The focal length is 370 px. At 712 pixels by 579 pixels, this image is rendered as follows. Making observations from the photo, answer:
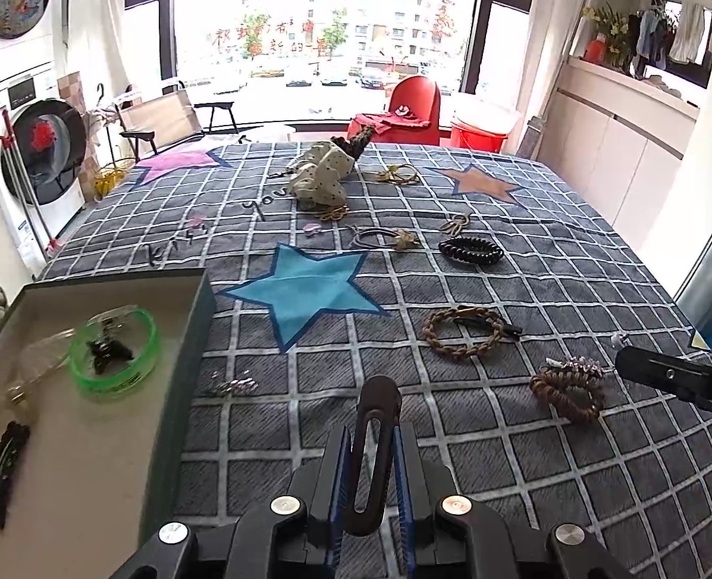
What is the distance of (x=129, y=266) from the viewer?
12.48 inches

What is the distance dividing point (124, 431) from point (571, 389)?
0.31 meters

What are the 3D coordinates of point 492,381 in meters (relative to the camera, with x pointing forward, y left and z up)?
(0.233, -0.093, -0.061)

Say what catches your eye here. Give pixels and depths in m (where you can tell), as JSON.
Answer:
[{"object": "bedspread", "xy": [547, 290], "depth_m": 0.320}, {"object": "green bangle", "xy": [115, 353]}, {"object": "open white box", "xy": [71, 469], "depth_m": 0.158}, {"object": "black oval hair clip", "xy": [373, 457]}, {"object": "silver clip", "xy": [233, 385], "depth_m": 0.218}, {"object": "spotted scrunchie", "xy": [323, 174], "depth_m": 0.388}]

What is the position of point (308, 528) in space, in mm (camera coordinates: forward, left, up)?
(69, 11, -53)

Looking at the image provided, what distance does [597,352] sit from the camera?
0.26 metres

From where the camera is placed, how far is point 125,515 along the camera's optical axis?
0.476 feet

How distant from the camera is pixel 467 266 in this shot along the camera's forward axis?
0.34 meters

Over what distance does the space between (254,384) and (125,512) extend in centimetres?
11.6

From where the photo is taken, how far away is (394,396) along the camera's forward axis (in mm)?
131

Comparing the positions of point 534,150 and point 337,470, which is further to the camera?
point 534,150

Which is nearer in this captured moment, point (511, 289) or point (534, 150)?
point (511, 289)

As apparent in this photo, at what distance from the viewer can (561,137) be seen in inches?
68.09

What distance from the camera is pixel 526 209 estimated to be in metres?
0.45

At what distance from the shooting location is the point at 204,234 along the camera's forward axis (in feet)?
1.17

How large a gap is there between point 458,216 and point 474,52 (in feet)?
6.49

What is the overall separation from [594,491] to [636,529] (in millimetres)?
44

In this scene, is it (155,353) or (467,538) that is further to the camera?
(155,353)
